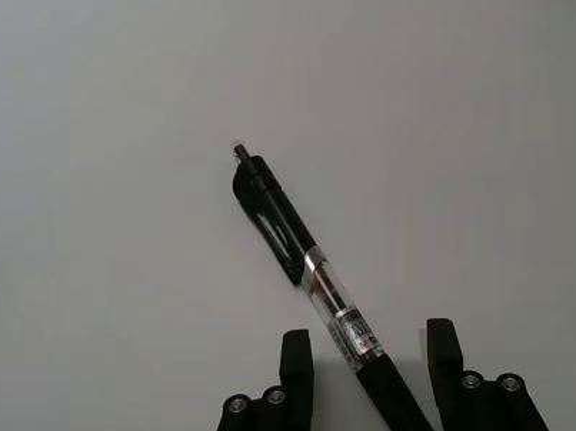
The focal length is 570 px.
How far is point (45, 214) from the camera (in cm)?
21.0
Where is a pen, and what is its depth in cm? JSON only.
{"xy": [263, 199], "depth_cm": 20.1}
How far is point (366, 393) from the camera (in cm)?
18.5
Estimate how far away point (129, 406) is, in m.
0.18
